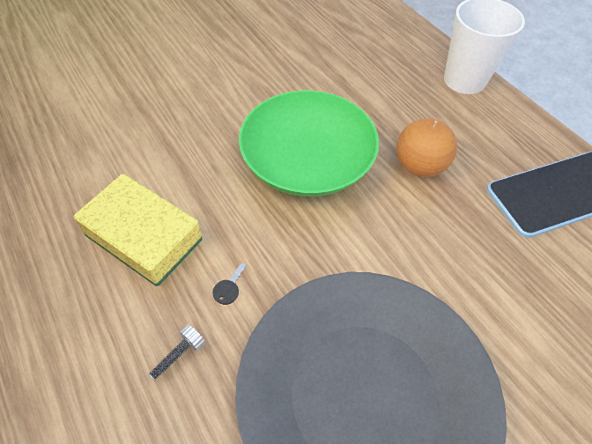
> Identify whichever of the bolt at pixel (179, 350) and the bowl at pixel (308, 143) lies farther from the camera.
bowl
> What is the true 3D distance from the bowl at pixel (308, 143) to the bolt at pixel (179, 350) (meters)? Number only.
0.288
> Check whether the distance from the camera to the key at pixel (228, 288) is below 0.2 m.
Nope
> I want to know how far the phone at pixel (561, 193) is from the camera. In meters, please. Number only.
0.542
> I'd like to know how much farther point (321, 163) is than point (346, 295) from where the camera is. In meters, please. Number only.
0.107
